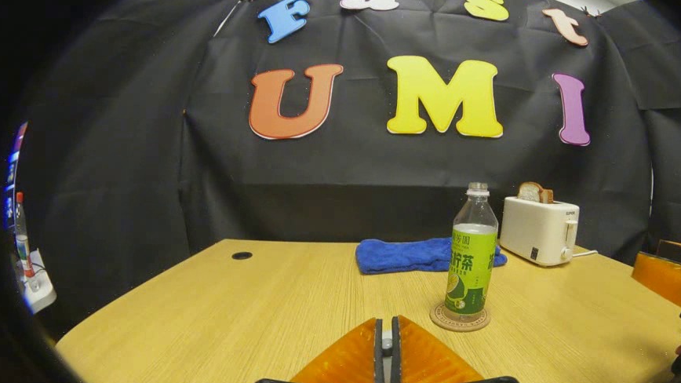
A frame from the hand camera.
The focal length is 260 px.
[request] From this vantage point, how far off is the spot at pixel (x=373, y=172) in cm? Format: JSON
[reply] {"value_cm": 69.4}
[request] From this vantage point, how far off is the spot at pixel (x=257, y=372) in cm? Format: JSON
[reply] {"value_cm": 18.9}
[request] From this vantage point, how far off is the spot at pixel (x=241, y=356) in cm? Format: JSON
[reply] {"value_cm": 21.4}
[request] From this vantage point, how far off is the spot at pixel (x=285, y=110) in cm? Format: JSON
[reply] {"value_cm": 77.2}
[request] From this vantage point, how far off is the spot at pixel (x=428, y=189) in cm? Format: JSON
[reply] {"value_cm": 66.0}
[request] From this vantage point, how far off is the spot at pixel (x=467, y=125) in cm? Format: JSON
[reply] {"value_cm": 64.1}
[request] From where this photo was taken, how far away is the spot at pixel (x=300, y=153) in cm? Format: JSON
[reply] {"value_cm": 74.2}
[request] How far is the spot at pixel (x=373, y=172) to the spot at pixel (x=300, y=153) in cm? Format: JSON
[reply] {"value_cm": 22.9}
